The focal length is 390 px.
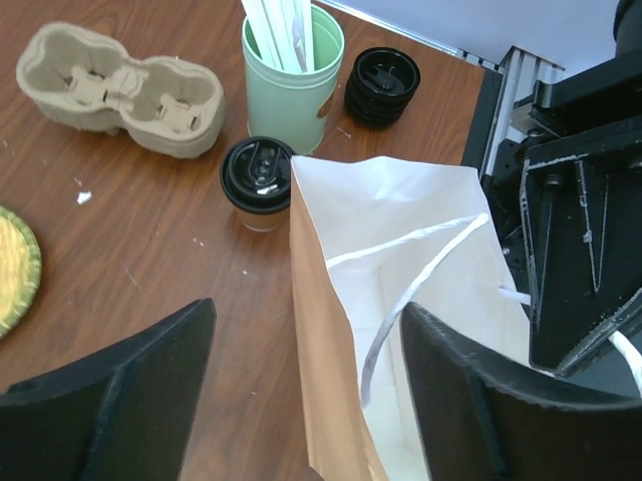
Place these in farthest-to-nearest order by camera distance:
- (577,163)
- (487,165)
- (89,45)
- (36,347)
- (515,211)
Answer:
(487,165), (515,211), (89,45), (36,347), (577,163)

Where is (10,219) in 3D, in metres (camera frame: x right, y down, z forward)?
(-0.351, -0.026, 0.428)

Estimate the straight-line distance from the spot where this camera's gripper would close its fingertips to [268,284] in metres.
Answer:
0.33

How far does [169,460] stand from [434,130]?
1.874ft

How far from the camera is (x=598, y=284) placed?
0.14 meters

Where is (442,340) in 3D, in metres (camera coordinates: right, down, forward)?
(0.031, 0.026, 0.103)

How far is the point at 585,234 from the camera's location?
0.461 ft

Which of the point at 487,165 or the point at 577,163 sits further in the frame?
the point at 487,165

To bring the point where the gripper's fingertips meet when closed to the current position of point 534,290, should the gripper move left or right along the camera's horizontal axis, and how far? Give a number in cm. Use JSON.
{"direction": "right", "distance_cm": 9.2}

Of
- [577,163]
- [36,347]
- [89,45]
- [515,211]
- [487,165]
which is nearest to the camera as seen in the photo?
[577,163]

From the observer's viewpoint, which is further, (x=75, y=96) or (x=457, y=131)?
(x=457, y=131)

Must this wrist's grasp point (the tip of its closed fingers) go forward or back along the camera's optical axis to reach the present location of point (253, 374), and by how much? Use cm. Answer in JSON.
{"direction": "forward", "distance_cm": 28.4}

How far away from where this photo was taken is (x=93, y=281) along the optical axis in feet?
1.44

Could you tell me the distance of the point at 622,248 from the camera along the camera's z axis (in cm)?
13.3

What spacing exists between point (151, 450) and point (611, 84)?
0.18m

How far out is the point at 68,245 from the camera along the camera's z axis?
0.45 meters

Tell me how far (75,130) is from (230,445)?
430 millimetres

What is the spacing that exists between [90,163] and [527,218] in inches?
19.98

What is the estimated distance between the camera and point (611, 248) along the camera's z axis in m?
0.14

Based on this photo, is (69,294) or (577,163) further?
(69,294)

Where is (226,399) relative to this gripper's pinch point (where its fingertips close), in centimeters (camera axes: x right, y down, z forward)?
(-10.1, 14.4, 27.1)

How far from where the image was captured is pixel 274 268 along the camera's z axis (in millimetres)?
477

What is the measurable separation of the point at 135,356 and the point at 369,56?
0.52 metres

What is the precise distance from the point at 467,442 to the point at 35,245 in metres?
0.49

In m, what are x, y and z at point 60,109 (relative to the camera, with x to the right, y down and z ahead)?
(-0.298, -0.150, 0.432)

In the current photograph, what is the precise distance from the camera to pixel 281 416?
1.385 feet

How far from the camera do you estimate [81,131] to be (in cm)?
49.8
